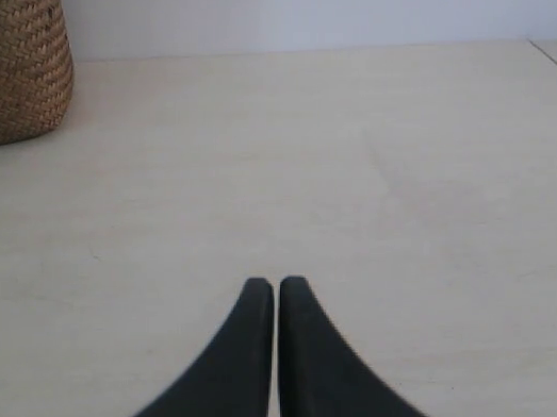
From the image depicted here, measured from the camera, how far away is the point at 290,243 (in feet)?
1.267

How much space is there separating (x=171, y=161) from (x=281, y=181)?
0.106 m

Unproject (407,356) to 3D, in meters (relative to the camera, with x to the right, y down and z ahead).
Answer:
(0.074, 0.085, 0.309)

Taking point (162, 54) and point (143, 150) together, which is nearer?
point (143, 150)

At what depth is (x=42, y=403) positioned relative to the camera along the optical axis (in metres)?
0.295

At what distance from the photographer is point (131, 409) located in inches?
11.44

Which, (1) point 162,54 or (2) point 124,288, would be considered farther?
(1) point 162,54

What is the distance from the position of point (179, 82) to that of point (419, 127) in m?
0.280

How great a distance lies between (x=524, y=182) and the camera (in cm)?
43.3

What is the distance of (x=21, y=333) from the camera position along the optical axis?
33.2 centimetres

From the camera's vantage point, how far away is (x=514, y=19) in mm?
658

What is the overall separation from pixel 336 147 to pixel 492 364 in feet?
0.790

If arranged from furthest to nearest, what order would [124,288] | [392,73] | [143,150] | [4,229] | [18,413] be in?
[392,73] > [143,150] > [4,229] > [124,288] > [18,413]

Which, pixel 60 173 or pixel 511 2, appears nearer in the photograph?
pixel 60 173

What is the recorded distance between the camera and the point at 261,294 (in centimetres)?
10.8

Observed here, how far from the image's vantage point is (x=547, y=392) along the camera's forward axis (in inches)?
11.39

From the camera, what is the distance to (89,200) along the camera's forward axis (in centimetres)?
43.4

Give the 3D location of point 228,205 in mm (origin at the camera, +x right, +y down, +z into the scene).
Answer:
(-40, -2, 423)

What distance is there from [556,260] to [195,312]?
0.246 metres

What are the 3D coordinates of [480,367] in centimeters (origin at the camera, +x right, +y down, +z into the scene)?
(11.3, 8.9, 30.2)

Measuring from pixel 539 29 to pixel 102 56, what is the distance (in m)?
0.563

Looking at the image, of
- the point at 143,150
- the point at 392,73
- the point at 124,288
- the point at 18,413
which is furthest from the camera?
the point at 392,73

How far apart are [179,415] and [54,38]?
20.49 inches
